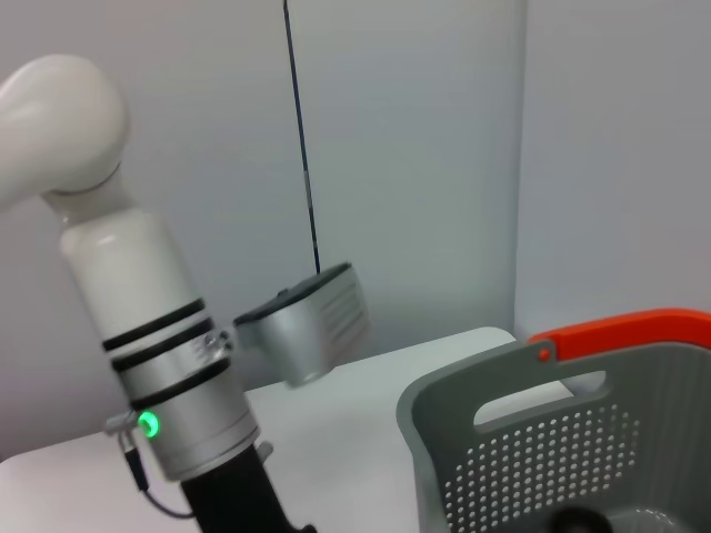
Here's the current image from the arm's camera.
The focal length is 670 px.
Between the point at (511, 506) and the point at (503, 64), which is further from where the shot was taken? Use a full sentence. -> Of the point at (503, 64) and the point at (511, 506), the one farther from the camera is the point at (503, 64).
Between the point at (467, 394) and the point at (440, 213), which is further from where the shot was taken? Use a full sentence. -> Of the point at (440, 213) and the point at (467, 394), the one farther from the camera is the point at (440, 213).
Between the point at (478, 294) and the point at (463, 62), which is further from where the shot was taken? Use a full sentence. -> Of the point at (463, 62) and the point at (478, 294), the one farther from the camera is the point at (478, 294).
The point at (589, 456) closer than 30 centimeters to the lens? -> no
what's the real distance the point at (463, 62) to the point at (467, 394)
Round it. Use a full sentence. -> The Euclidean distance from the point at (463, 62) to the point at (467, 394) measures 37 centimeters.
